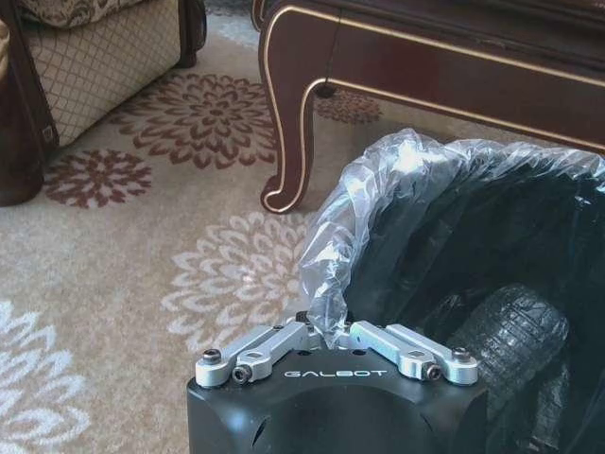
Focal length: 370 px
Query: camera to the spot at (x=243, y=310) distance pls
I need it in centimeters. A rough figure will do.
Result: 63 cm
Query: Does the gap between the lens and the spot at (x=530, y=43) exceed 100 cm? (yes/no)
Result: No
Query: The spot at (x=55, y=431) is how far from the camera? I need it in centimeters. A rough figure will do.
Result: 46 cm
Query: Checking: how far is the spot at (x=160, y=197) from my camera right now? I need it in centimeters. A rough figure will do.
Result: 81 cm
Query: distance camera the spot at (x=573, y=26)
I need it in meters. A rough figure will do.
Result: 0.50 m
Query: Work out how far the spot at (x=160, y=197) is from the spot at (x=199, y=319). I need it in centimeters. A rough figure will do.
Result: 33 cm
